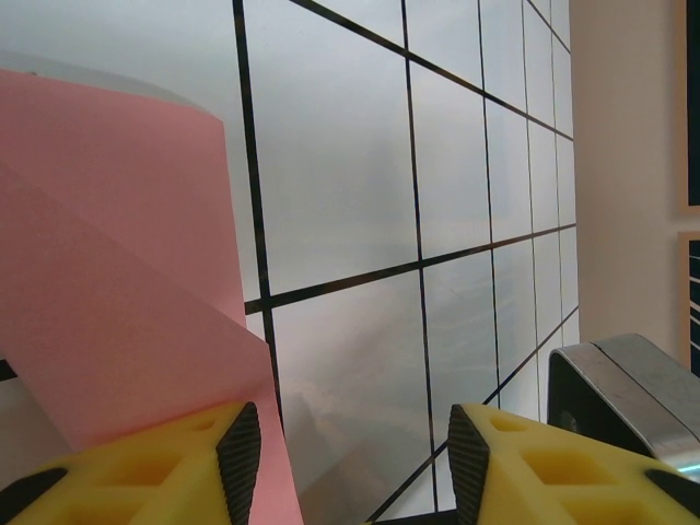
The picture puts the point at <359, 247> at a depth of 173 mm.
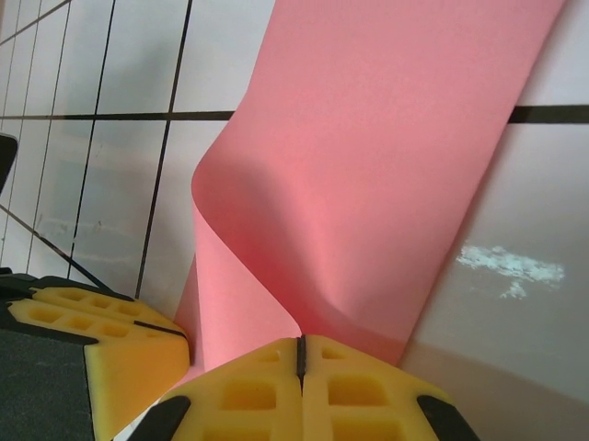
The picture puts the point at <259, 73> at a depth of 137 mm.
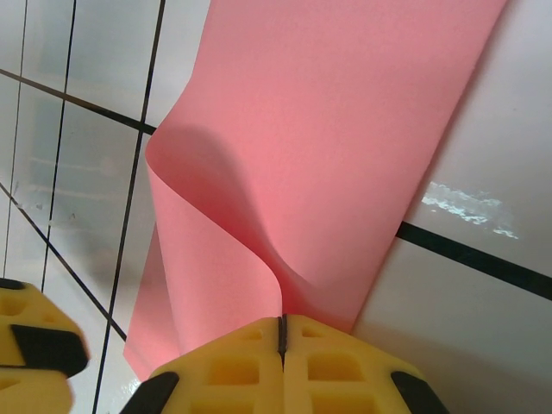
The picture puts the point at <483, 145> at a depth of 68 mm.
